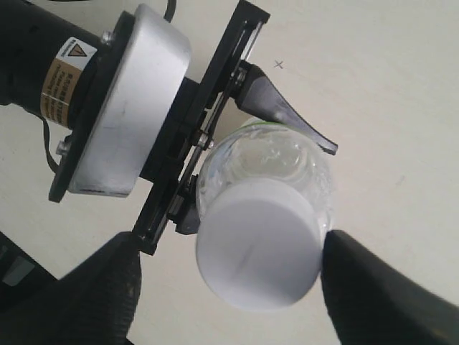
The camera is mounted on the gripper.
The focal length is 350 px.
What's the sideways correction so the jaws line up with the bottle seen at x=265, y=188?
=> 11 mm right
